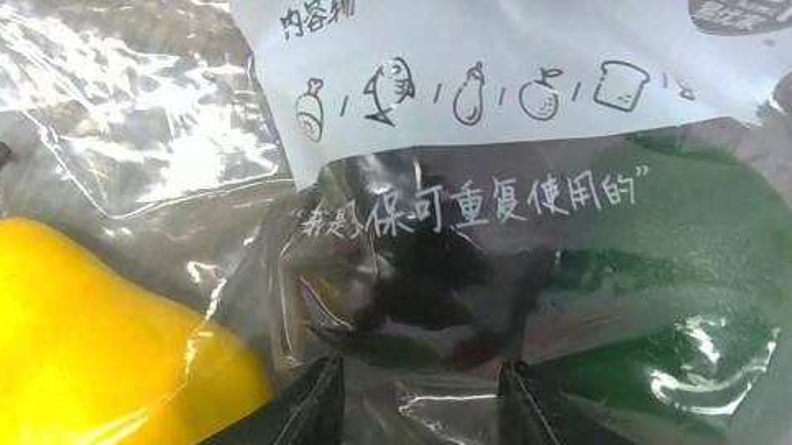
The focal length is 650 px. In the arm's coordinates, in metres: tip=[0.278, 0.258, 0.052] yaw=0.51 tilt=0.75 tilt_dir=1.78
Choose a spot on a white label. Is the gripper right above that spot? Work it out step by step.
White label: at (536, 27)
Spot straight below the gripper: (418, 371)
Gap right in the image ≈ 0.021 m
Gap up in the image ≈ 0.074 m
Image right, in the arm's axes = (cos(yaw), sin(yaw)) = (cos(0.51), sin(0.51)) = (0.873, 0.488)
Image up, in the arm's axes = (-sin(yaw), cos(yaw)) = (-0.488, 0.873)
Move = gap right × image right + gap up × image up = 0.021 × (0.873, 0.488) + 0.074 × (-0.488, 0.873) = (-0.018, 0.075) m
New position = tip + move = (0.278, 0.258) + (-0.018, 0.075) = (0.260, 0.333) m
Length of the move = √((-0.018)² + 0.075²) = 0.077 m
Lined up (within 0.02 m)? 0.077 ≥ 0.02, so no
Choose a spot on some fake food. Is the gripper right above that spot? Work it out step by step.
Fake food: at (59, 371)
Spot straight below the gripper: (418, 371)
Gap right in the image ≈ -0.075 m
Gap up in the image ≈ 0.005 m
Image right, in the arm's axes = (cos(yaw), sin(yaw)) = (cos(0.51), sin(0.51)) = (0.873, 0.488)
Image up, in the arm's axes = (-sin(yaw), cos(yaw)) = (-0.488, 0.873)
Move = gap right × image right + gap up × image up = -0.075 × (0.873, 0.488) + 0.005 × (-0.488, 0.873) = (-0.068, -0.032) m
New position = tip + move = (0.278, 0.258) + (-0.068, -0.032) = (0.210, 0.226) m
Length of the move = √((-0.068)² + (-0.032)²) = 0.075 m
Lined up (within 0.02 m)? 0.075 ≥ 0.02, so no
